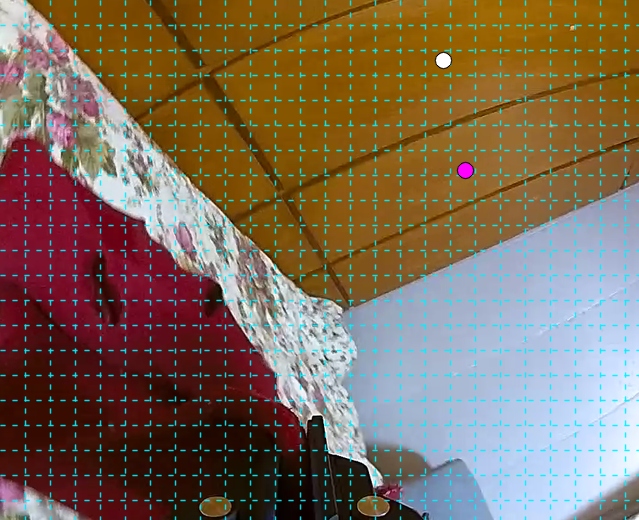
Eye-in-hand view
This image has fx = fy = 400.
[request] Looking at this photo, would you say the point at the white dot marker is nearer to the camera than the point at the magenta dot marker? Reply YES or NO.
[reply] YES
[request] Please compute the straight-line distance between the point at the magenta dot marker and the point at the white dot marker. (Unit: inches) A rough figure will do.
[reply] 16 inches
